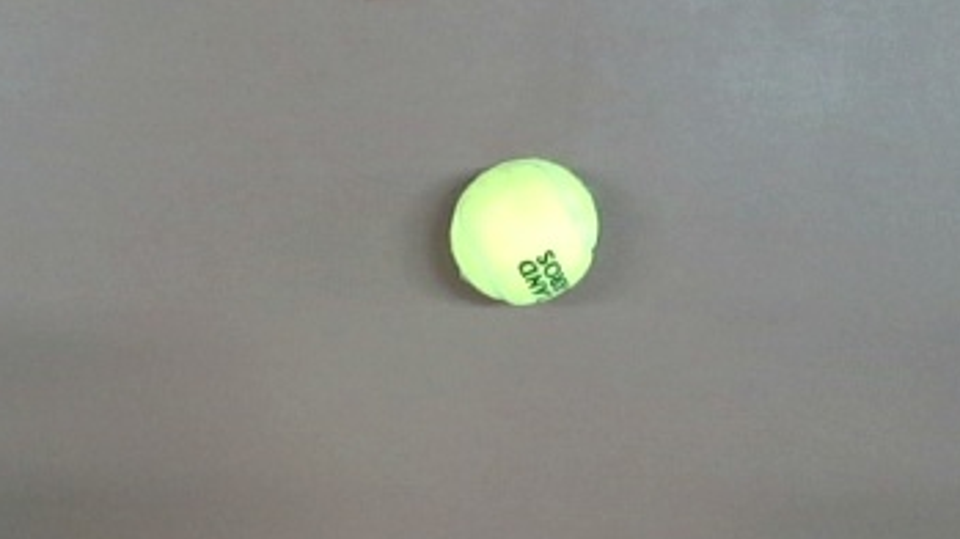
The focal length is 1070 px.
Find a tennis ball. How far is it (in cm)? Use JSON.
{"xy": [524, 226], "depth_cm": 48.5}
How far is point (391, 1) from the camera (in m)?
0.50
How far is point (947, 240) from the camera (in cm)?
51.6
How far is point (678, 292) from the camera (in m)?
0.53
